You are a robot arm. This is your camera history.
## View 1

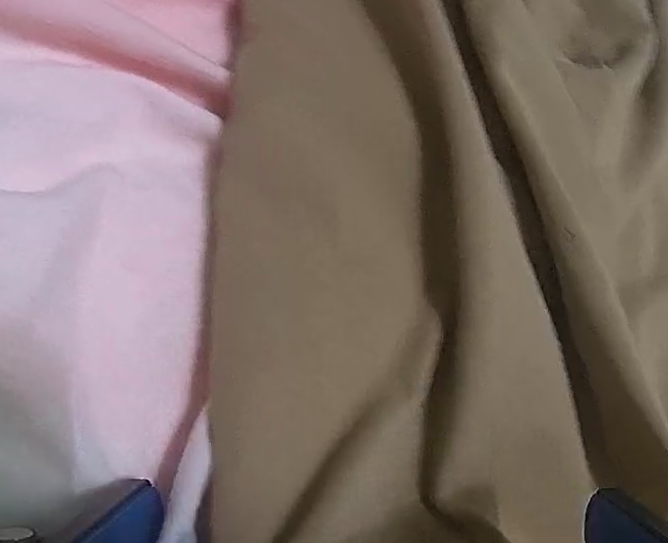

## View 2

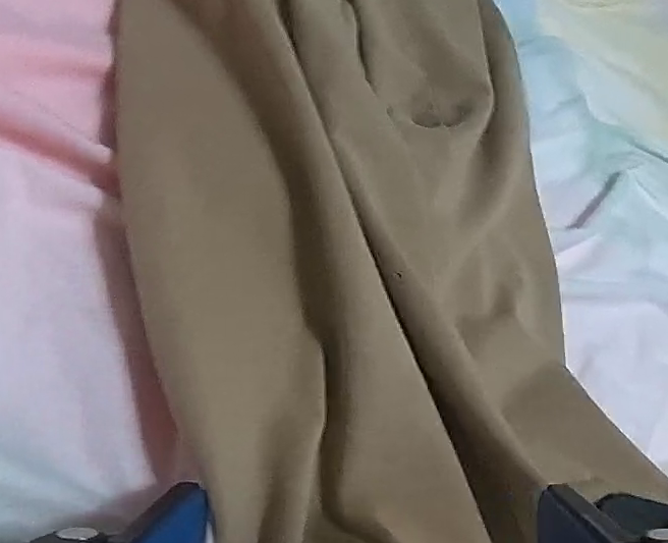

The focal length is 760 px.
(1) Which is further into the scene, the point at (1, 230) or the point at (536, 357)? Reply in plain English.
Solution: The point at (536, 357).
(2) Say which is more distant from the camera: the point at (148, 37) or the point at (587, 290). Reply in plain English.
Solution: The point at (587, 290), it's more distant.
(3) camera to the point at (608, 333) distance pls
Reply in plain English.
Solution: Maybe 15.3 in.
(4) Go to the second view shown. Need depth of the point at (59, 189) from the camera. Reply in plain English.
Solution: That's 8.3 in.
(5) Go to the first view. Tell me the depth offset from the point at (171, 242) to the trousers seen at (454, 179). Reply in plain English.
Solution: About 1.1 in further away.
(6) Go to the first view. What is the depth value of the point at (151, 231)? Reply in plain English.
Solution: Roughly 7.0 in from the viewpoint.
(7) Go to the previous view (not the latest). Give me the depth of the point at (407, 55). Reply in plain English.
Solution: Approximately 8.6 in.
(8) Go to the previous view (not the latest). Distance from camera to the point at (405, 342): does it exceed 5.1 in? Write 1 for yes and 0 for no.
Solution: 1
